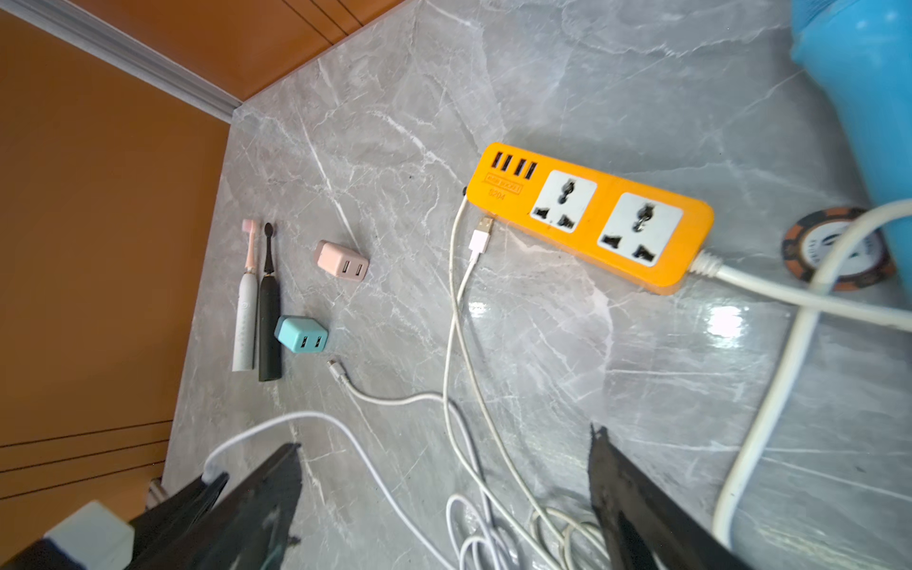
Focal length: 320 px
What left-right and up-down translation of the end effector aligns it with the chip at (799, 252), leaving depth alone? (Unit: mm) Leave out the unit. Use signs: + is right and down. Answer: (186, -24)
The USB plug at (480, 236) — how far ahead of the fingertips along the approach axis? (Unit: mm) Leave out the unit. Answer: 202
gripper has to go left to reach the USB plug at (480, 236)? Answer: no
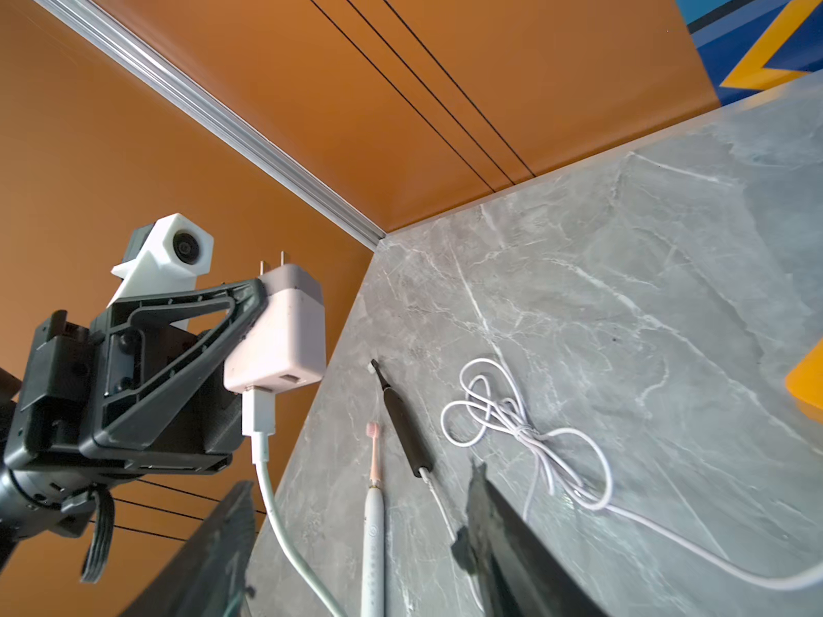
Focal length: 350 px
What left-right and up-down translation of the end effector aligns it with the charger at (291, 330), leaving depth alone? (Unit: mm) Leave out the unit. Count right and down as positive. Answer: (-29, -16)
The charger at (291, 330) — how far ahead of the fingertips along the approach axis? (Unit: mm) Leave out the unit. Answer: 56
